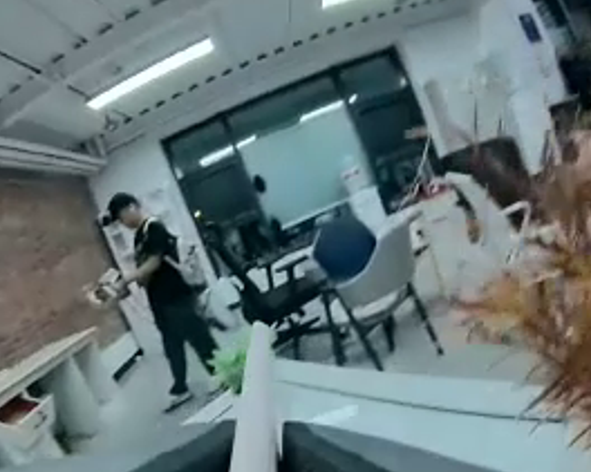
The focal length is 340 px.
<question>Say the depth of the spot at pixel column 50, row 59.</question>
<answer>approx. 2.171 m</answer>
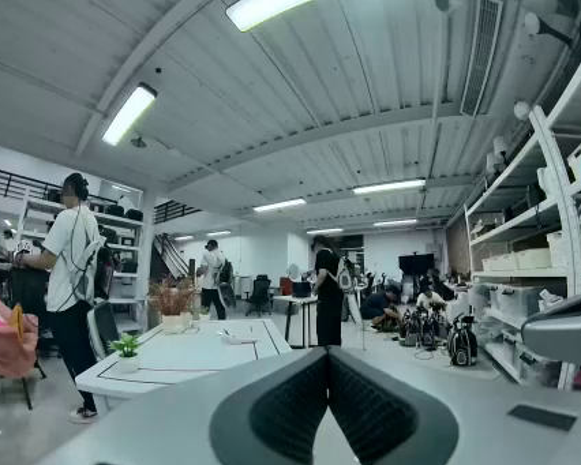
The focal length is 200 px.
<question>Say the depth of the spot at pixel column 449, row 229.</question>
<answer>approx. 4.255 m</answer>
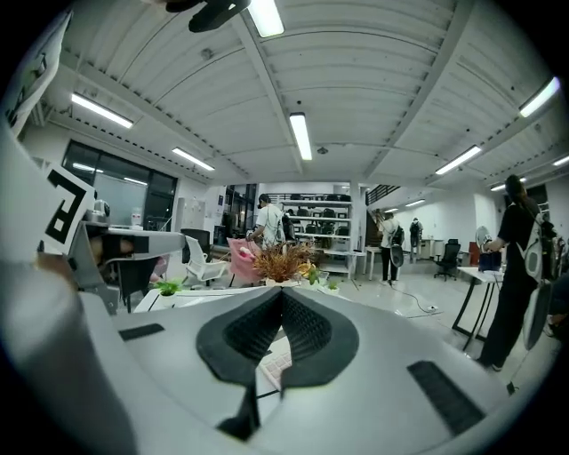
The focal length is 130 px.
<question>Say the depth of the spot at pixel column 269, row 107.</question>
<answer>approx. 1.680 m</answer>
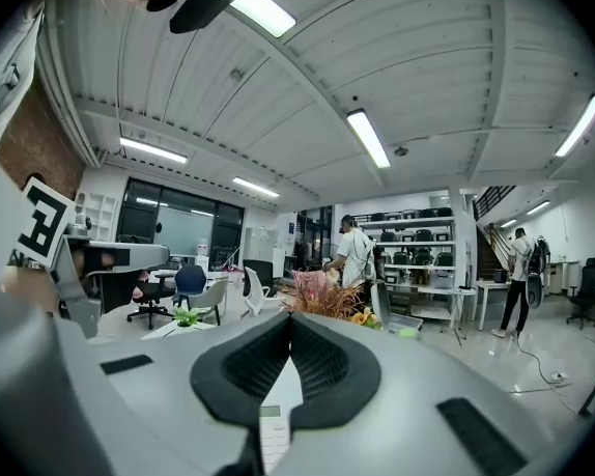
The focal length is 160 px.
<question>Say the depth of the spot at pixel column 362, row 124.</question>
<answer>approx. 1.397 m</answer>
